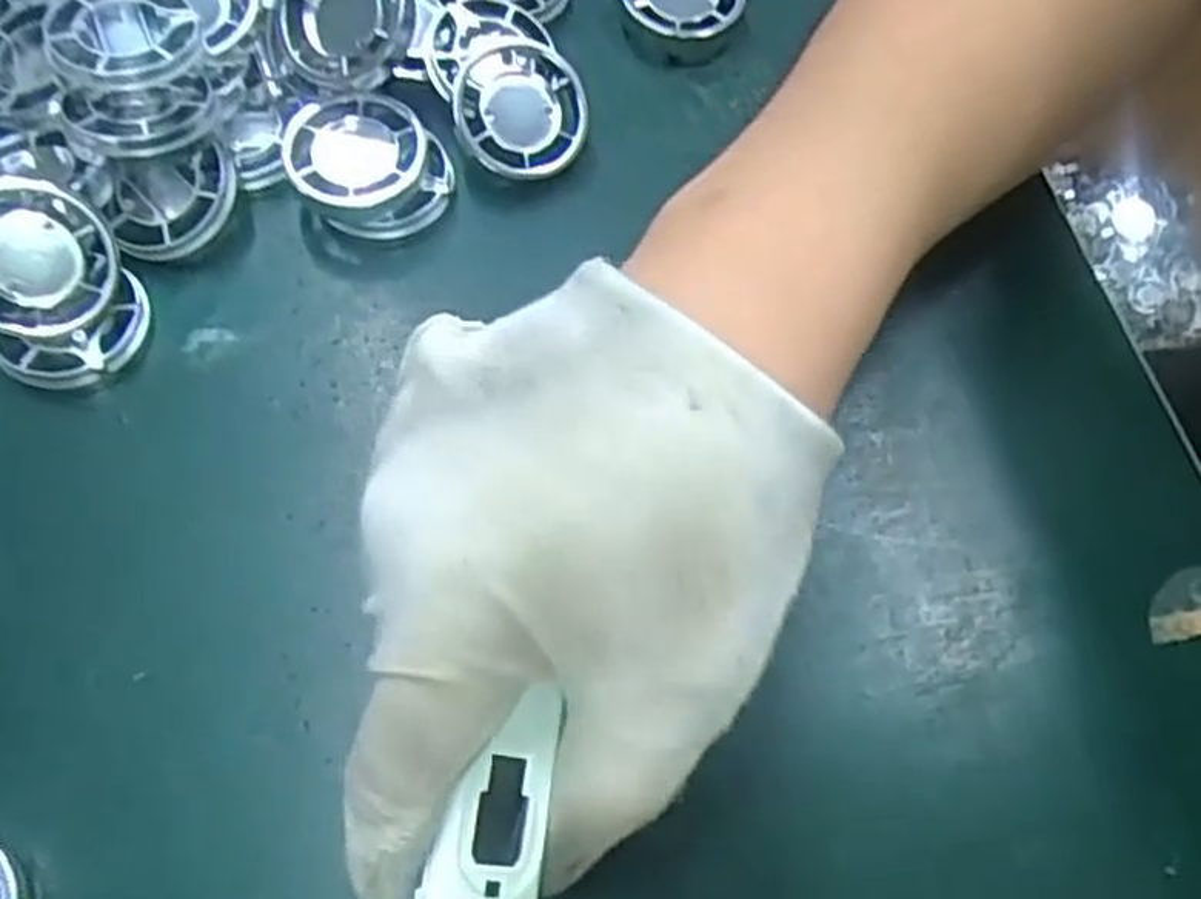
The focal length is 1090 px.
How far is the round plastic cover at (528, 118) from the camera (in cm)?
31.0
